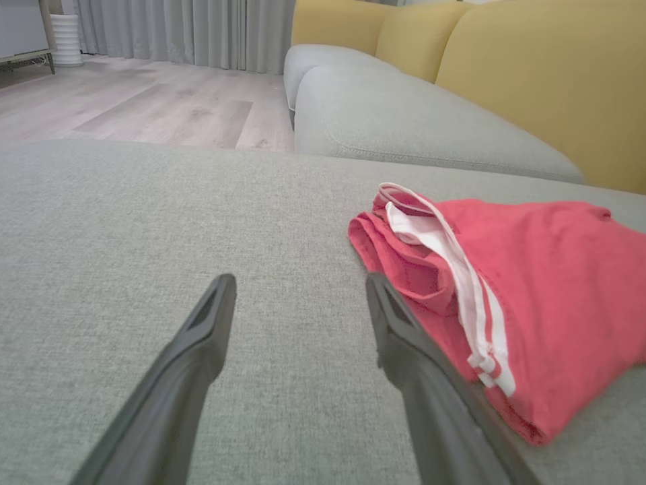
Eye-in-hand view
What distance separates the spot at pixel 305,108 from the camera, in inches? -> 42.9
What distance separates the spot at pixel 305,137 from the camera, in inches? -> 34.1
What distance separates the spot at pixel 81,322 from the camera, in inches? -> 6.2
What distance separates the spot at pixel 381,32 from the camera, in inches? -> 95.8
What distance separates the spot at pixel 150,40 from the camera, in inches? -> 122.1
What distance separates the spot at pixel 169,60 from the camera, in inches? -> 126.2
